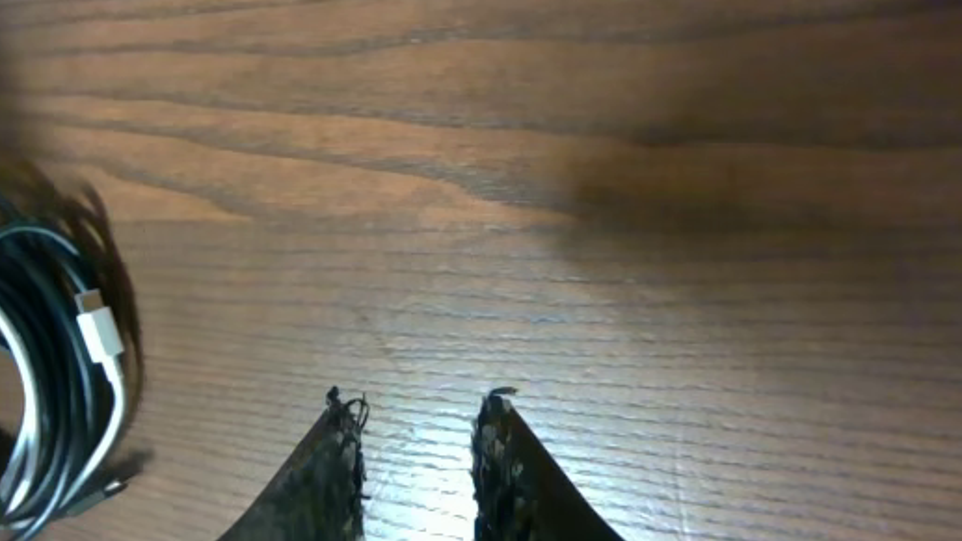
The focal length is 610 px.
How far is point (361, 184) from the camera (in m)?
0.181
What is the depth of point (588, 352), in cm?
15.6
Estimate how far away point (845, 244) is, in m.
0.136
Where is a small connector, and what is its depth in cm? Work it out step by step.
Location: (95, 320)
Opposite edges: (85, 292), (109, 358)
Size in the image = sqrt((109 - 85)^2 + (358 - 292)^2) = 70 px
Physical size ≈ 2.4 cm
Distance = focal length * physical size / size in the image = 610 * 2.4 / 70 = 20.9 cm
